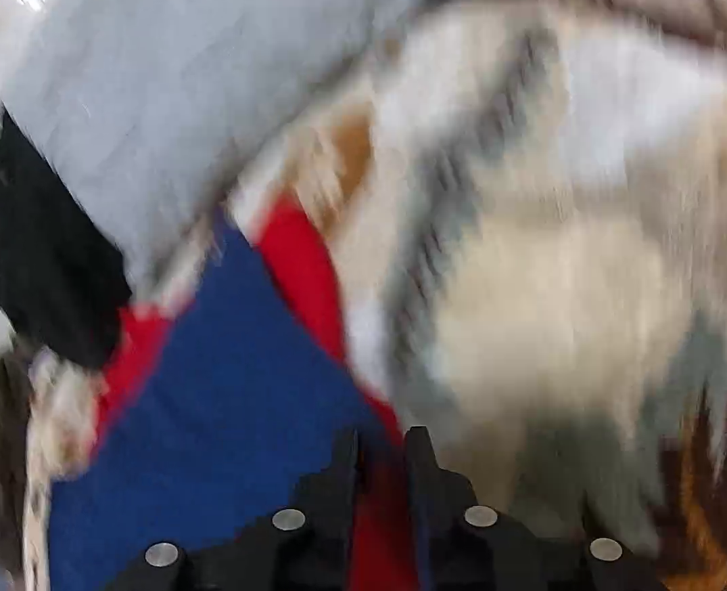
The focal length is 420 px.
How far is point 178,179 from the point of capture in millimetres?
345

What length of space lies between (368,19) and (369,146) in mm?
163

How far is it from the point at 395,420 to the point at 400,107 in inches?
7.39

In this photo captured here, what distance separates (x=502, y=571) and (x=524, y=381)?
6.9 cm

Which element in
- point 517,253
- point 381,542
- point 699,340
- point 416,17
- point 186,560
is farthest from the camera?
point 416,17

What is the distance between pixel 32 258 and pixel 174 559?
0.46 meters

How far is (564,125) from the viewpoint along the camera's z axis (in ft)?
0.46

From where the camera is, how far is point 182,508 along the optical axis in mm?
183

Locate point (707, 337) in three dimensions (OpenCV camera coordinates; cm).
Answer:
(9.0, 0.9, 8.2)

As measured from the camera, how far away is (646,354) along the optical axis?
95mm

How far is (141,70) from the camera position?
0.31 m

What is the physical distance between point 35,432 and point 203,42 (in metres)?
0.67

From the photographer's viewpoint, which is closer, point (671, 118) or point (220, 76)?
point (671, 118)

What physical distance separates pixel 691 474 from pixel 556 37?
20.0cm

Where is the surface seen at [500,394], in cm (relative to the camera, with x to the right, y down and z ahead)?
(4.3, 3.0, 12.3)

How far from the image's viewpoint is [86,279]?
0.39 metres

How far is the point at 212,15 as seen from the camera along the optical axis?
296mm

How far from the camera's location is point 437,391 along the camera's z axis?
0.14 metres

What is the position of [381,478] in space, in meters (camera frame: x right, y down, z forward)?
(0.006, 0.059, 0.125)

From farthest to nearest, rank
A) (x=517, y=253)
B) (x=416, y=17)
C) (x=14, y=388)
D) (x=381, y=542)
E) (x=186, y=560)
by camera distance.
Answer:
(x=14, y=388), (x=416, y=17), (x=517, y=253), (x=381, y=542), (x=186, y=560)

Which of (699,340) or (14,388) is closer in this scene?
(699,340)

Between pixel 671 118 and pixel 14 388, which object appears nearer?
pixel 671 118

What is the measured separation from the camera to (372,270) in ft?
0.64
